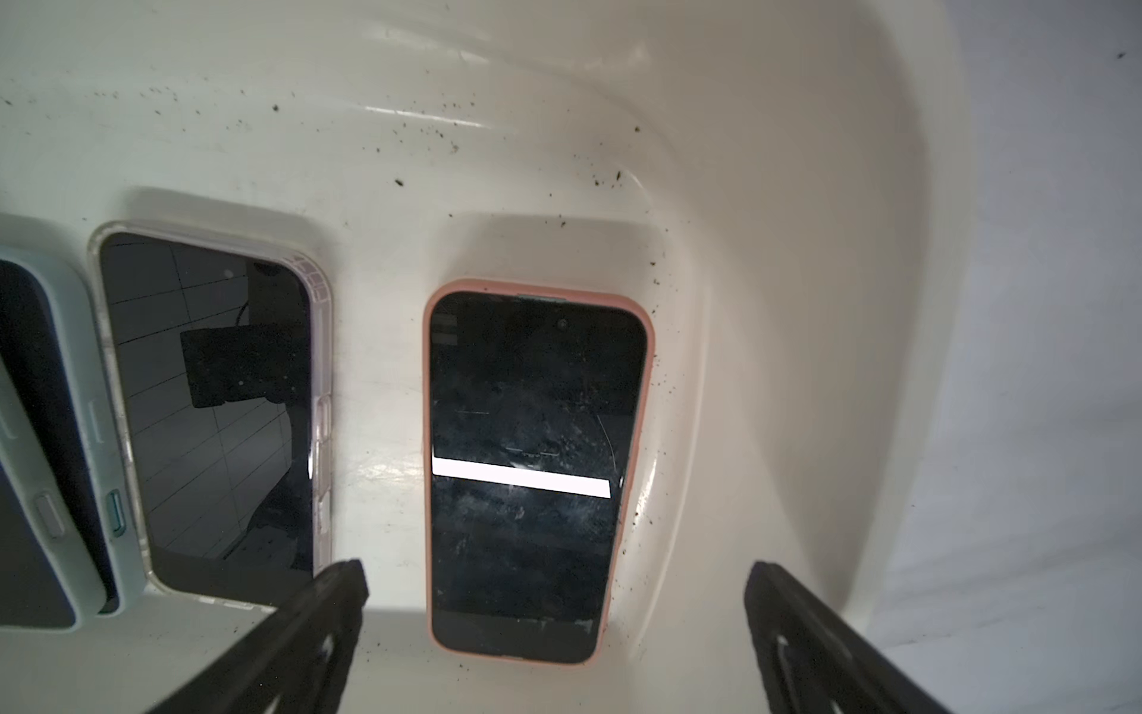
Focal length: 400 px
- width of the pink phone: 7.6 cm
